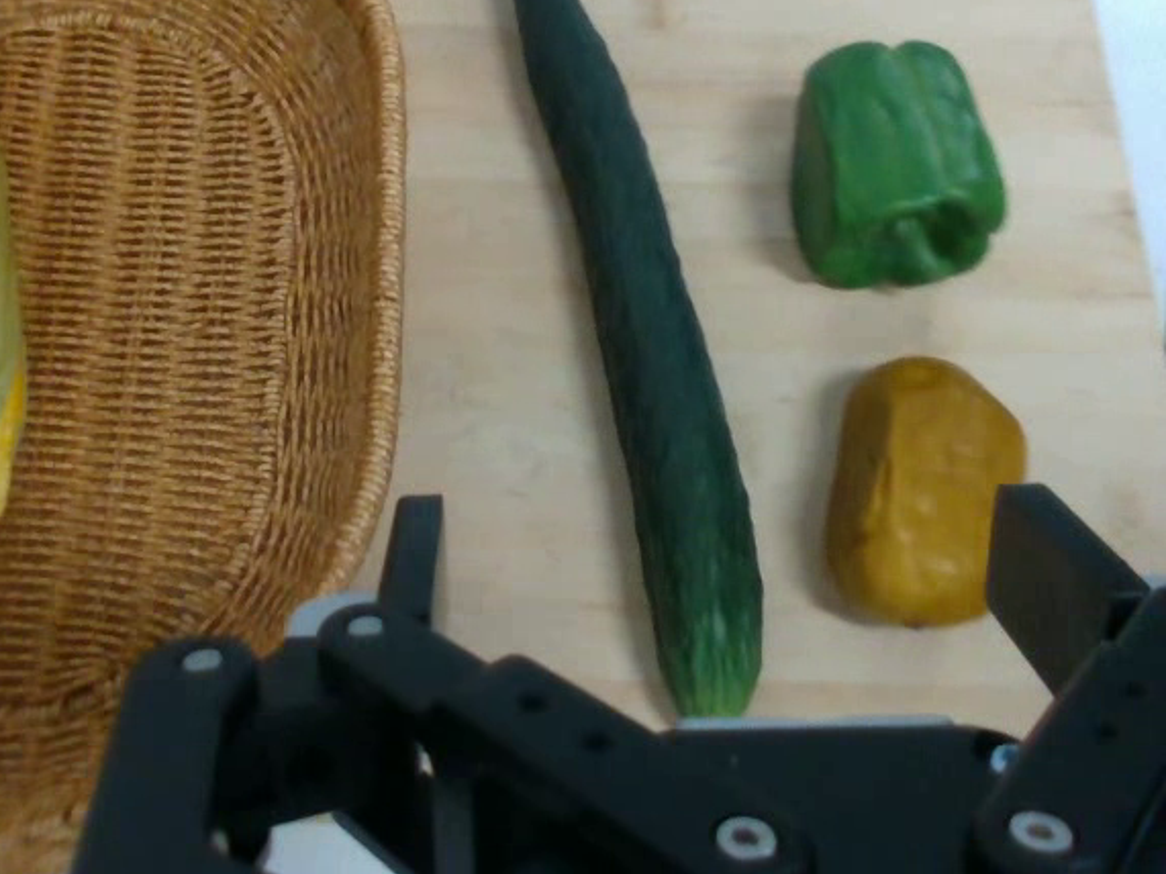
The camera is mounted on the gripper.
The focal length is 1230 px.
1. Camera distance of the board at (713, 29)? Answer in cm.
52.1cm.
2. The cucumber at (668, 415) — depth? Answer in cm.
41.6cm.
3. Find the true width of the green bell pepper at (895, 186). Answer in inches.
2.8in.
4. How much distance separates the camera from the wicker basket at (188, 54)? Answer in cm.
49.7cm.
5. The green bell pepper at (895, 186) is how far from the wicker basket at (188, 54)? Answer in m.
0.278m.
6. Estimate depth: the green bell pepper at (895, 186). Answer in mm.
427mm.
